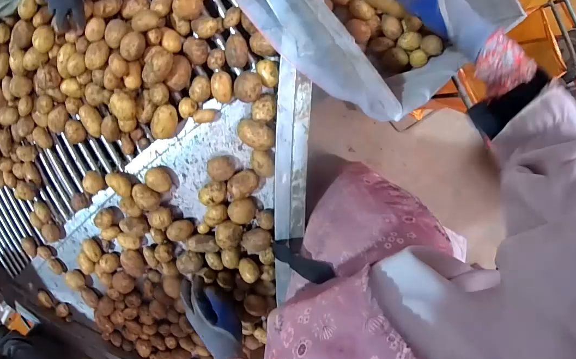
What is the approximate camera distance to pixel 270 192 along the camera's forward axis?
0.582 metres

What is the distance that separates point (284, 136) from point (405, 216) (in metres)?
0.216

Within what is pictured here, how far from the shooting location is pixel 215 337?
0.486 meters

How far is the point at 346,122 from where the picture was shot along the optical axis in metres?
1.286

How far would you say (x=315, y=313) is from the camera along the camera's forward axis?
11.91 inches

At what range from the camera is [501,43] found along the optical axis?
29.0cm

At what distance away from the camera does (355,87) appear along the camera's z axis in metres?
0.462

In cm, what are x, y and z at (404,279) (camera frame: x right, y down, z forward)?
(10.2, 9.4, 28.3)

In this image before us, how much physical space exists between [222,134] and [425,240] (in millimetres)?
358

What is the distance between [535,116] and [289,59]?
0.340m

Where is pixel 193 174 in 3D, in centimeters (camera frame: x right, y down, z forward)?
(-16.5, -0.7, 56.8)

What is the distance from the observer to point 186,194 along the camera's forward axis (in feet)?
1.899

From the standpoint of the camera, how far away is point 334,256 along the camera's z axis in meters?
0.443

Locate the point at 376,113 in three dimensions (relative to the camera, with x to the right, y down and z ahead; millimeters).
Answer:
(129, -98, 475)

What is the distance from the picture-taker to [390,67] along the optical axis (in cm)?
60.9
